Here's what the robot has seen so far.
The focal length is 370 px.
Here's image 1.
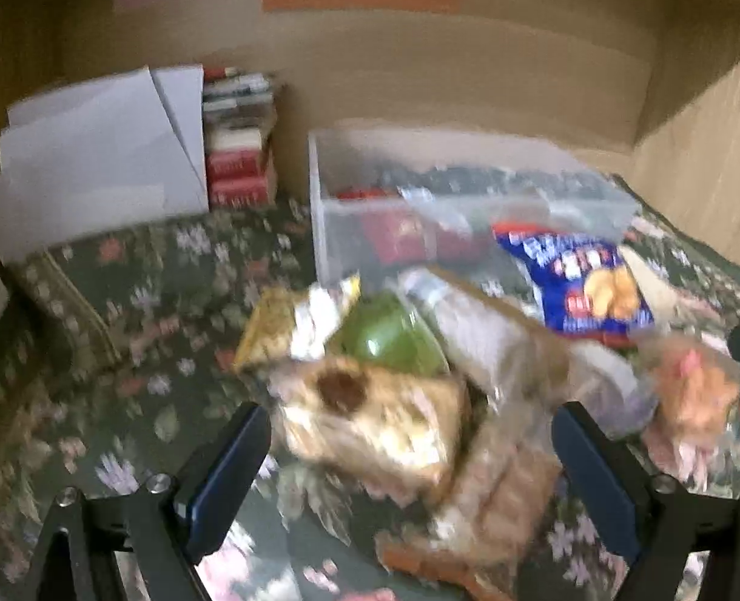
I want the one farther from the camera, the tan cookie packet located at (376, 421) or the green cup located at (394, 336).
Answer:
green cup
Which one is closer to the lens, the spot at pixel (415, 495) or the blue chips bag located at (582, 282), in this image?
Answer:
spot at pixel (415, 495)
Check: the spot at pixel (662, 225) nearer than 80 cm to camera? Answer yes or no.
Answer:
yes
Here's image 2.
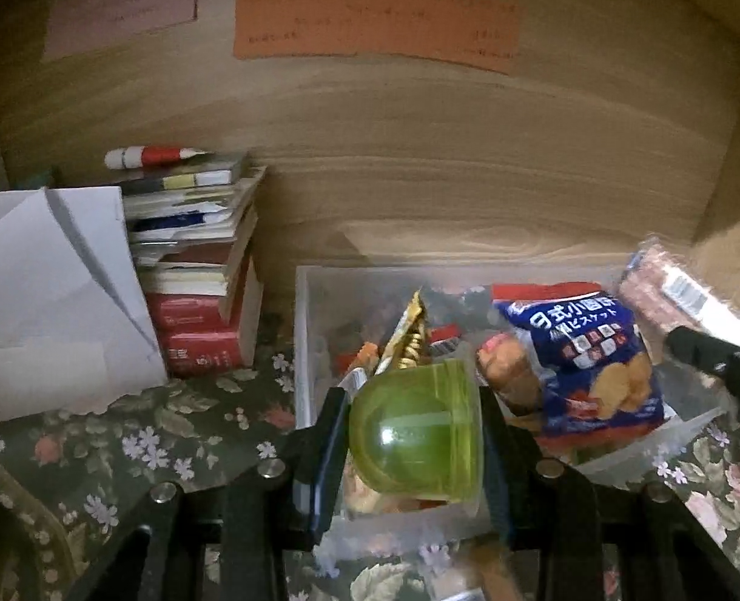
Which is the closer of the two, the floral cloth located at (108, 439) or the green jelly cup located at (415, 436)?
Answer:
green jelly cup
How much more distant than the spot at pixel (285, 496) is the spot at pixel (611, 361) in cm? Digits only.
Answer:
7.6
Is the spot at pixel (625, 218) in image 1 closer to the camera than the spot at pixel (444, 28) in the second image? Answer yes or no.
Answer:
no
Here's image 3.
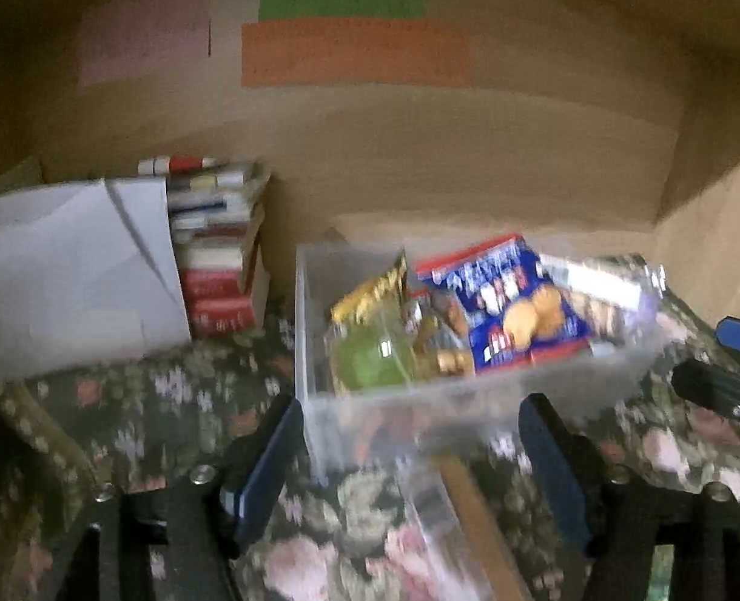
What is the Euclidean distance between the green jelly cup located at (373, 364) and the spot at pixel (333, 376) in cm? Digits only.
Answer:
2.9
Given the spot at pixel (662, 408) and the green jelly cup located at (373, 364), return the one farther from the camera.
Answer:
spot at pixel (662, 408)
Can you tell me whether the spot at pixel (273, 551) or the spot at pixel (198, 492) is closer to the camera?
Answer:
spot at pixel (198, 492)
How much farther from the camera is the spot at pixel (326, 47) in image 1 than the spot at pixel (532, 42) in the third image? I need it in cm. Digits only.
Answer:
5.5
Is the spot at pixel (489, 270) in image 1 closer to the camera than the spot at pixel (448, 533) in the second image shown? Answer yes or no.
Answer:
no
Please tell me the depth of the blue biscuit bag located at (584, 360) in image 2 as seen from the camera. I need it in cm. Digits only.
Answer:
15.3
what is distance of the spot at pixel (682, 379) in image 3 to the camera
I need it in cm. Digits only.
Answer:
11.8
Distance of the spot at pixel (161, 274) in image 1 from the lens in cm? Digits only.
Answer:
25.4
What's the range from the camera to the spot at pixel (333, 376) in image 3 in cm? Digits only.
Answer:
20.9
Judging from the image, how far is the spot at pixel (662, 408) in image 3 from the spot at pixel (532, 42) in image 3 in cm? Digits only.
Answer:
36.2
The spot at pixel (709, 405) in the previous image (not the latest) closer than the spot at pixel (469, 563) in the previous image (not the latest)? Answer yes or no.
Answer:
no
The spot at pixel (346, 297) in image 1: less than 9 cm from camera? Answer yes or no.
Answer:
no
